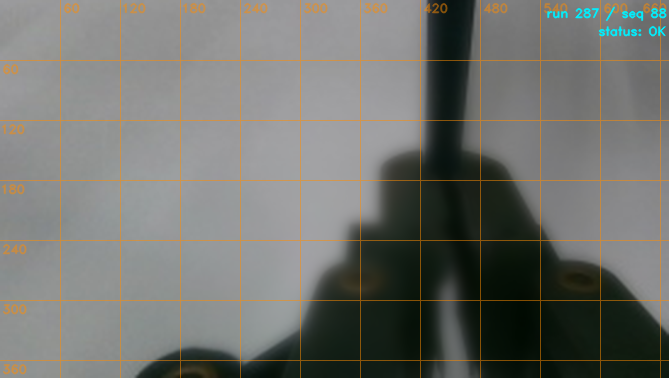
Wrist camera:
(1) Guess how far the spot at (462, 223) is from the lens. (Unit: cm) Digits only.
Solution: 8.8
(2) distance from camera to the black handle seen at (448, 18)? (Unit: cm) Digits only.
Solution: 7.9
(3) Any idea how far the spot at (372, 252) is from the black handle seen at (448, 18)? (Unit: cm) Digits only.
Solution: 3.9
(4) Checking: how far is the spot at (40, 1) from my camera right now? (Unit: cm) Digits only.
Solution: 22.4
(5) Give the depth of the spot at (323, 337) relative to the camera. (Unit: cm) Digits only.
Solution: 6.2
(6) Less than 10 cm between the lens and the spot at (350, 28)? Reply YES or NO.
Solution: NO.
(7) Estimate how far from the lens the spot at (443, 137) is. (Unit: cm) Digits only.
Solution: 9.3
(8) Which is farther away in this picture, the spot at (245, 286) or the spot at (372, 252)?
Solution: spot at (245, 286)
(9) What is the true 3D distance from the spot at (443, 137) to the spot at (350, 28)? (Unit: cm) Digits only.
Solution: 17.1
